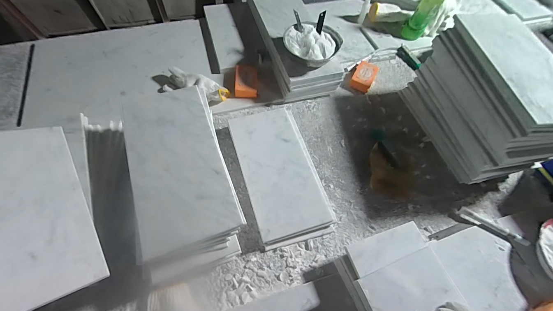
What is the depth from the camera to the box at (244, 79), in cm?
72.2
